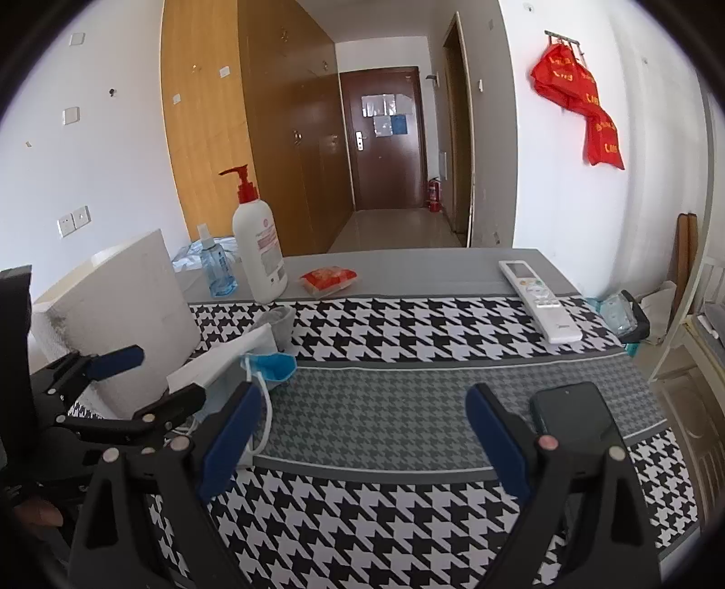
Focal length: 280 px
the dark phone at (x=576, y=421) z distance from camera - 15.9 centimetres
camera depth of the spot at pixel (x=174, y=432) - 20.3 centimetres
the spot at pixel (x=307, y=507) camera range - 15.2 centimetres
closer to viewer the spot at pixel (x=268, y=267) vs the spot at pixel (x=529, y=186) - the spot at pixel (x=268, y=267)
the spot at pixel (x=518, y=259) depth value - 42.6 centimetres
the spot at pixel (x=327, y=427) camera range - 21.0 centimetres
